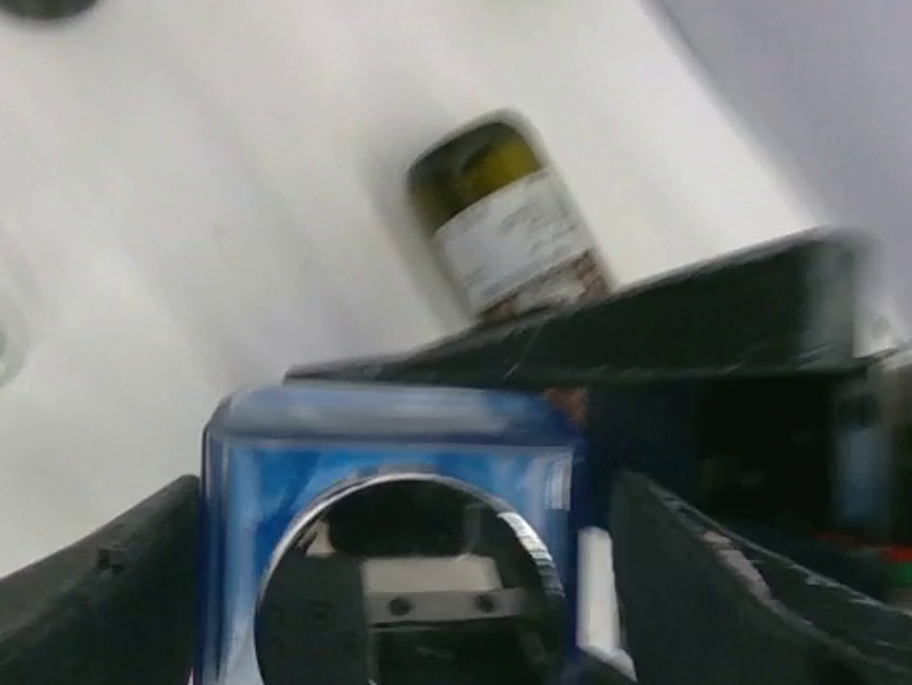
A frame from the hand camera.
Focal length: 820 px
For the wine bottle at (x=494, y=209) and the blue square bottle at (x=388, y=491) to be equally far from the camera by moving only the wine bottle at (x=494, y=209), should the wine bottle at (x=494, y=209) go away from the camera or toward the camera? toward the camera
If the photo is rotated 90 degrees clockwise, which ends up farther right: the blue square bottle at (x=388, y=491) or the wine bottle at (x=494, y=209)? the wine bottle
